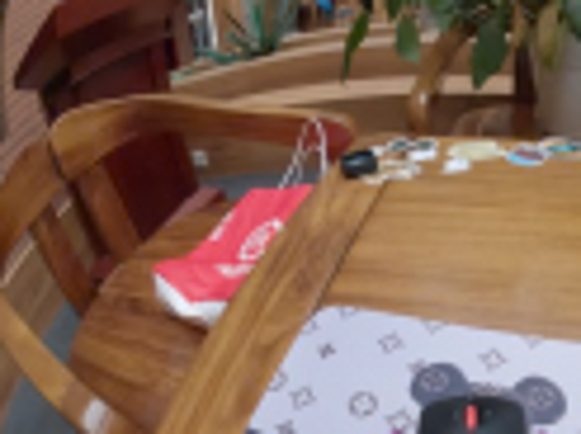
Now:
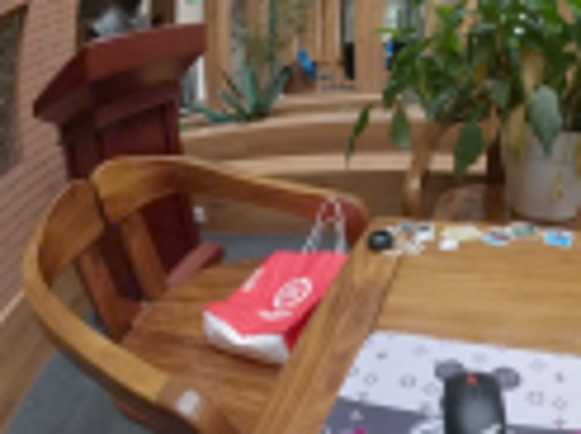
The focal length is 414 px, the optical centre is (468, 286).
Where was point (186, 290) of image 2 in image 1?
[157, 244]
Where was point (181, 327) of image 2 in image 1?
[144, 291]
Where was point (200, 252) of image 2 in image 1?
[197, 198]
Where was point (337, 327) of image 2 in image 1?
[270, 300]
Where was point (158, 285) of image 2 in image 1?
[127, 241]
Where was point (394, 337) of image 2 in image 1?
[352, 316]
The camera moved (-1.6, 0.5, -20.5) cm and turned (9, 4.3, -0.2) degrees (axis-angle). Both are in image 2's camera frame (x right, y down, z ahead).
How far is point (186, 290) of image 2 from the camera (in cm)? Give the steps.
Match in image 1: (157, 244)
Lens distortion: too large to triangulate
Estimated depth ≈ 83.8 cm
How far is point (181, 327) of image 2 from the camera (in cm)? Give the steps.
Match in image 1: (144, 291)
Lens distortion: too large to triangulate
Estimated depth ≈ 72.2 cm
